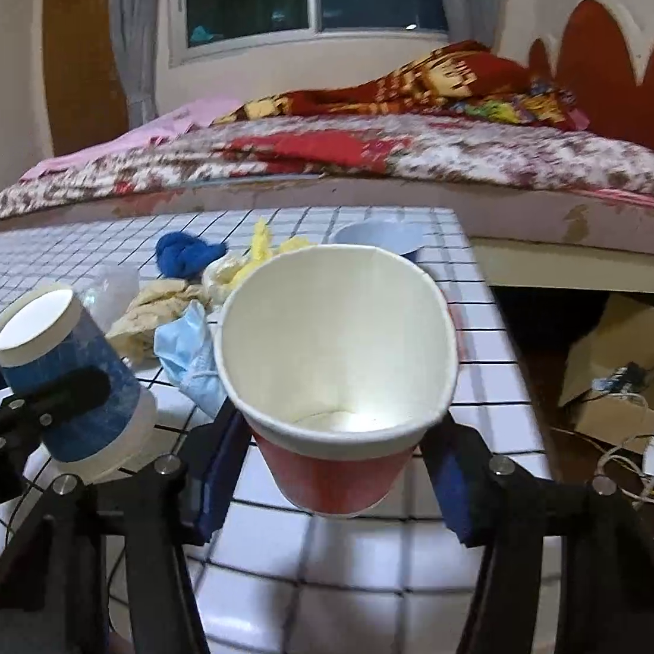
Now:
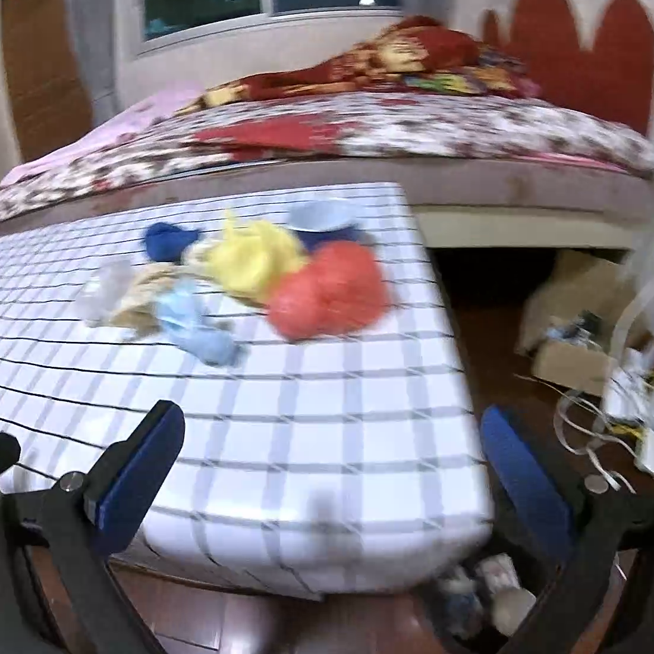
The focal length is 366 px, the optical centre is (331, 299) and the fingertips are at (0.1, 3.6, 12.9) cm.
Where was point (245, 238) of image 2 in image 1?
[277, 258]
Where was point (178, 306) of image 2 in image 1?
[181, 340]
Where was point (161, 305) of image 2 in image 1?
[161, 336]
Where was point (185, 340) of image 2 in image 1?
[184, 386]
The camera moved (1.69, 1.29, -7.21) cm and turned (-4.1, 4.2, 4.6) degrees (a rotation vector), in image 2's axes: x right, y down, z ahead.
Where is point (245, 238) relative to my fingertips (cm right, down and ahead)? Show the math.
In image 1: (277, 258)
Lens distortion: small
With the camera's turn undone = (277, 258) rotated by (4.1, -4.2, -4.6) degrees = (244, 236)
Parallax in y = 236 - 238 = -2 px, too small to triangulate
Estimated depth ≈ 34.5 cm
Right of the camera ≈ -8.3 cm
Down from the camera ≈ -5.9 cm
Offset = (right, down, depth) - fingertips = (-8.3, -5.9, 34.5) - (0.1, 3.6, 12.9) = (-8.4, -9.5, 21.6) cm
Would closing now pinch that exact spot? no
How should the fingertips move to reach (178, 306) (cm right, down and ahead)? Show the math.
In image 1: (181, 340)
Lens distortion: small
With the camera's turn undone = (181, 340) rotated by (4.1, -4.2, -4.6) degrees = (153, 328)
Parallax in x = 153 - 178 = -25 px
Pixels from centre = 153 - 331 = -178 px
Depth = (focal length * move right - pixels from centre * move ahead) / parallax = (366 * 1.69 - (-178) * (-7.21)) / (-25) = (618.54 - 1283.38) / (-25) = -664.84 / (-25) = 26.6 cm
Right of the camera ≈ -11.9 cm
Down from the camera ≈ 0.5 cm
Offset = (right, down, depth) - fingertips = (-11.9, 0.5, 26.6) - (0.1, 3.6, 12.9) = (-12.0, -3.1, 13.7) cm
Would closing now pinch that exact spot? no
